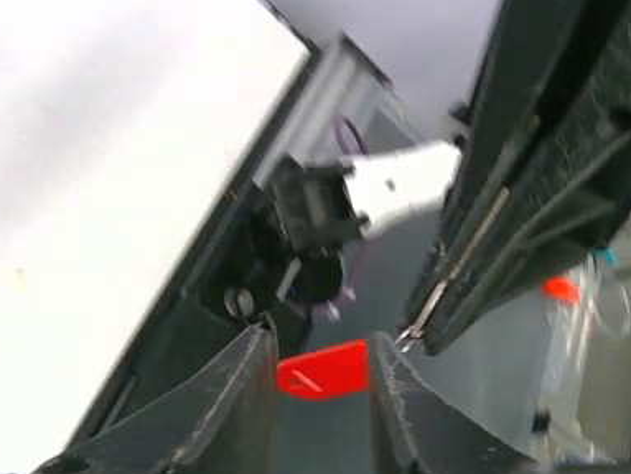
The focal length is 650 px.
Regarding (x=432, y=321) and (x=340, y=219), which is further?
(x=340, y=219)

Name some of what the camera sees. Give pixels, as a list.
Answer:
- tag [323, 369]

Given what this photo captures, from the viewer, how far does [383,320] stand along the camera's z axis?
29.48 inches

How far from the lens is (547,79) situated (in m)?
0.180

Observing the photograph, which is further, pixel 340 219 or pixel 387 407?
pixel 340 219

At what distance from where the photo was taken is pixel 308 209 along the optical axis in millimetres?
559

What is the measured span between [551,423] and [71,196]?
67.0cm

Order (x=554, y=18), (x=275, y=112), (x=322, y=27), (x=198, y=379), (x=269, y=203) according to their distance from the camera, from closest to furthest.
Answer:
(x=198, y=379), (x=554, y=18), (x=269, y=203), (x=275, y=112), (x=322, y=27)

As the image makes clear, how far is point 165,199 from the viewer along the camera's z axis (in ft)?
2.076

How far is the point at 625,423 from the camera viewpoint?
2.380 meters

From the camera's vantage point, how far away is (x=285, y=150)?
0.728m

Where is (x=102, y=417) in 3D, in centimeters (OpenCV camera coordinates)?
(-17.9, 15.3, 54.7)

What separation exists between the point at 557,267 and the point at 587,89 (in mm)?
65

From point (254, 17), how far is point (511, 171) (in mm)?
632

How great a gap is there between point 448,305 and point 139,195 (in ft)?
1.586

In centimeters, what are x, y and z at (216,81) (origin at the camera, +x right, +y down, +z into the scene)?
(-10.5, -16.5, 70.3)

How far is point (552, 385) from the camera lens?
2.957 ft

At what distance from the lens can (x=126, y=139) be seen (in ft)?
2.050
